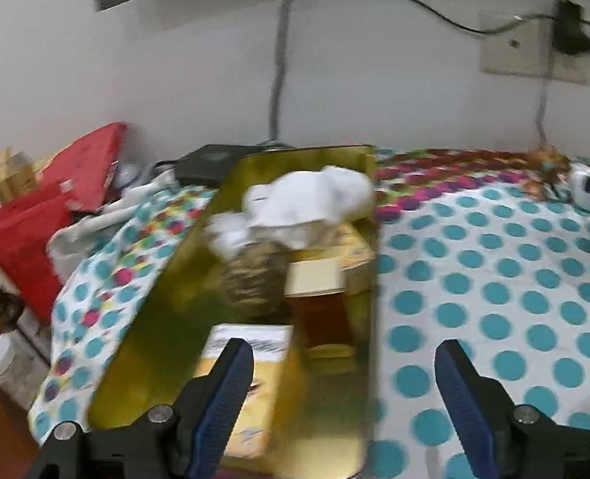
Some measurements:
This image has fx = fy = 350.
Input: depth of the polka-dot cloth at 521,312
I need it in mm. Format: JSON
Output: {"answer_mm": 216}
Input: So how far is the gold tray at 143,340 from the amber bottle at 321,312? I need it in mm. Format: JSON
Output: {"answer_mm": 125}
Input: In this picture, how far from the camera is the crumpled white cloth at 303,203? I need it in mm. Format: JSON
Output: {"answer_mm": 247}
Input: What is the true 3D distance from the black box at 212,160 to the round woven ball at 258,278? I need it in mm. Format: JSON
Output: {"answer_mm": 317}
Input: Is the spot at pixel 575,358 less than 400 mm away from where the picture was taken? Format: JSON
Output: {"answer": true}
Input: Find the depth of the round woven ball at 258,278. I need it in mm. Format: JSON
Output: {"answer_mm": 230}
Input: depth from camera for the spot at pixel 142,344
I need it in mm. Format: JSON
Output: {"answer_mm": 217}
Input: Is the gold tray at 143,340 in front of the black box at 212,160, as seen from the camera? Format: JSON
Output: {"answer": true}
